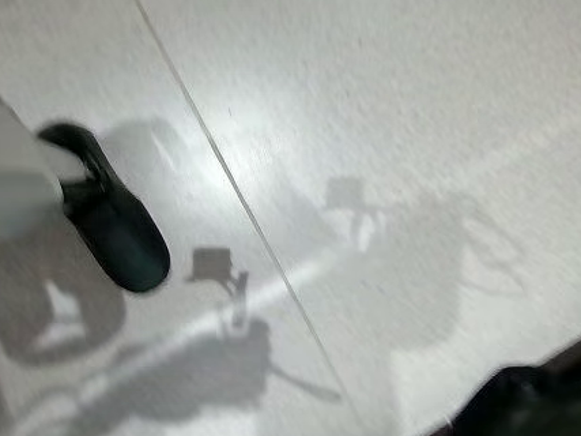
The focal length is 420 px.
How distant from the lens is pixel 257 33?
0.919 ft

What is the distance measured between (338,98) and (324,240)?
92mm

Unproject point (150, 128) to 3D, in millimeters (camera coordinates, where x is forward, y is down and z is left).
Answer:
(270, -56, 89)

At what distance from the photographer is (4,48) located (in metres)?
0.263

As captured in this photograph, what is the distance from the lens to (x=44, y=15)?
267mm

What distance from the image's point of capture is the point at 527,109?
289 millimetres

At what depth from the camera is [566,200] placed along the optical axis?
0.288 m

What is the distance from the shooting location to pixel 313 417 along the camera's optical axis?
267 mm

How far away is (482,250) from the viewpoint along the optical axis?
281 millimetres

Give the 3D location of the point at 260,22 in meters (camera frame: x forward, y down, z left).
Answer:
(0.281, -0.125, 0.020)

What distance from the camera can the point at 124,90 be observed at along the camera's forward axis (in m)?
0.270

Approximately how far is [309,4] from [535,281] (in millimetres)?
228

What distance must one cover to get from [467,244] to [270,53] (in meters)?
0.176

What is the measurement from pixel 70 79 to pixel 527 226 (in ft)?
0.995

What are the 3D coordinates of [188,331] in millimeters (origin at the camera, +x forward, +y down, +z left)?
(265, 72, 65)

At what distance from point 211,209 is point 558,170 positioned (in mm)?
224

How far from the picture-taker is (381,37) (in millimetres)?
286

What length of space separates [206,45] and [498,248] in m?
0.228
